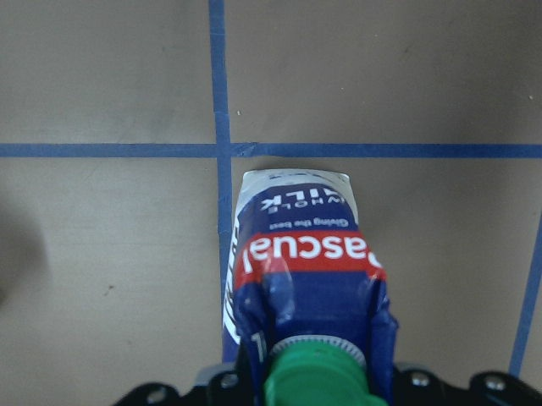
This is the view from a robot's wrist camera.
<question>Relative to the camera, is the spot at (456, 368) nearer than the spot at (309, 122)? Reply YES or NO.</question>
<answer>NO</answer>
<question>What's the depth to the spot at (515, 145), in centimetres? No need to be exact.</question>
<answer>27</answer>
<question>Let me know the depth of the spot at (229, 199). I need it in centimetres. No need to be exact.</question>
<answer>29</answer>
